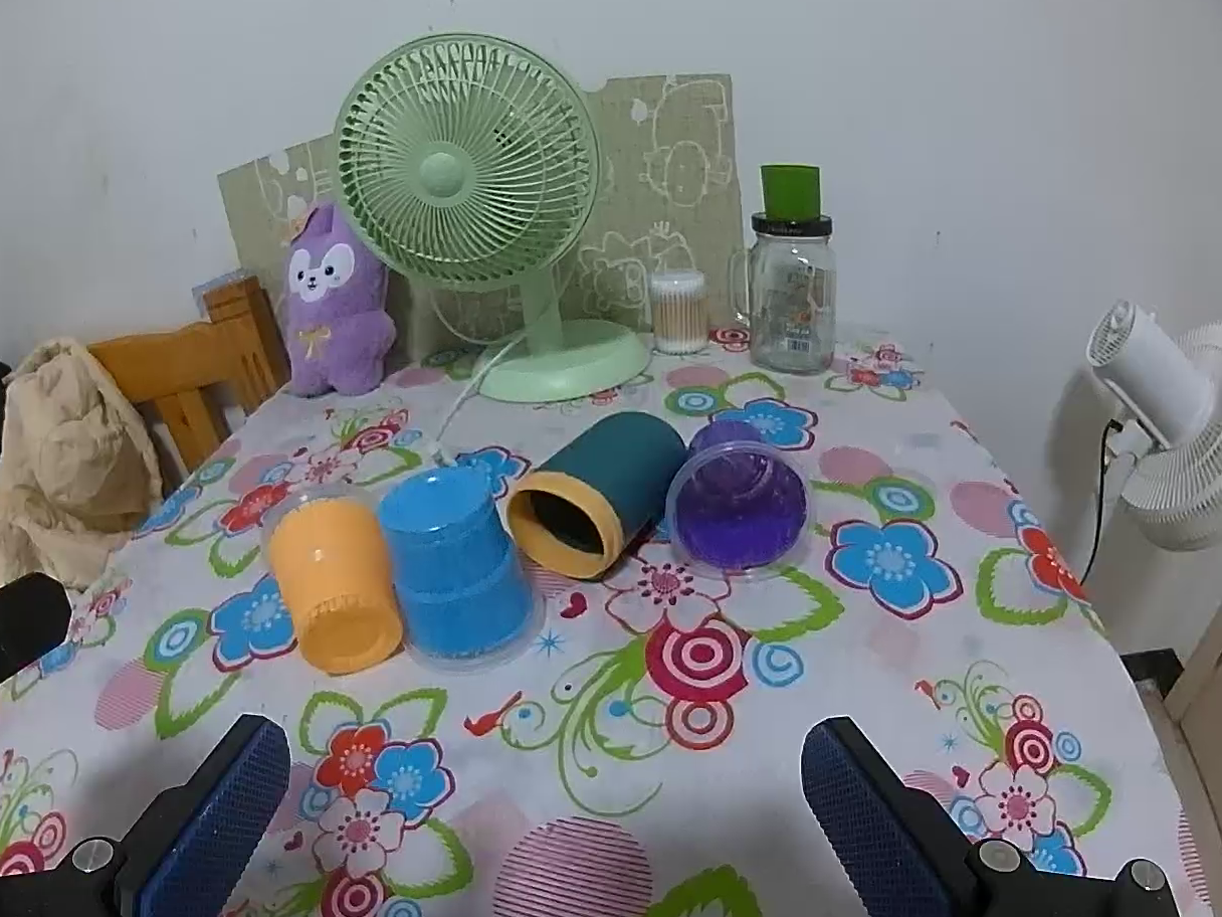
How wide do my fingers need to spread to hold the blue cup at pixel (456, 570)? 2.4 inches.
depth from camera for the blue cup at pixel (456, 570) 11.0 inches.
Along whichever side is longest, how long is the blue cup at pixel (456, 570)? 3.7 inches.
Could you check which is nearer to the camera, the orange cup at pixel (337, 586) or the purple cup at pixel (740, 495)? The orange cup.
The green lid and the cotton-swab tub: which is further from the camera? The cotton-swab tub.
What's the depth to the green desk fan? 15.8 inches.
